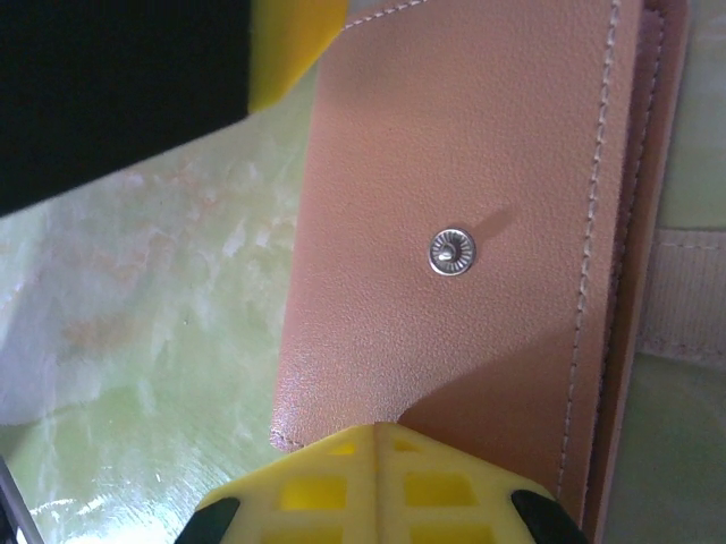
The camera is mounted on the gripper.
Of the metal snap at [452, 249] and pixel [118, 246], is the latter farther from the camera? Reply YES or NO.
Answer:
YES
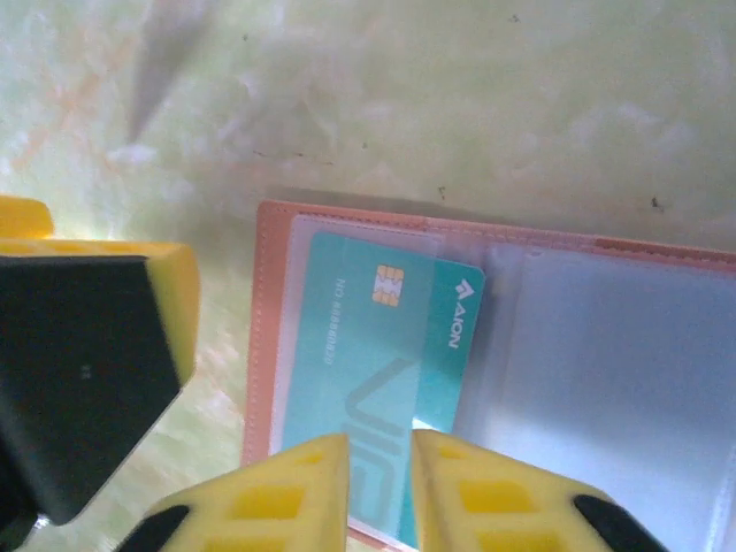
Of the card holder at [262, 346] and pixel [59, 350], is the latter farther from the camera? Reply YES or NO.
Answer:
NO
